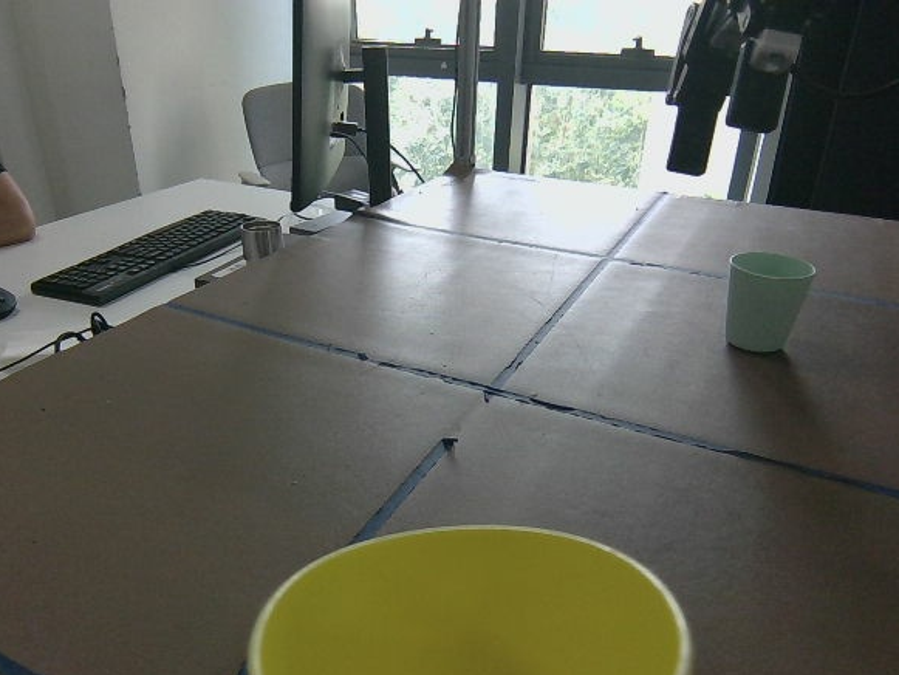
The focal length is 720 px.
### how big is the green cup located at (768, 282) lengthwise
Roughly 10.1 centimetres

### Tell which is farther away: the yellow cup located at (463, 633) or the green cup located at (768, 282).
The green cup

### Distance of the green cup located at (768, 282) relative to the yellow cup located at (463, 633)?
Roughly 61.1 centimetres

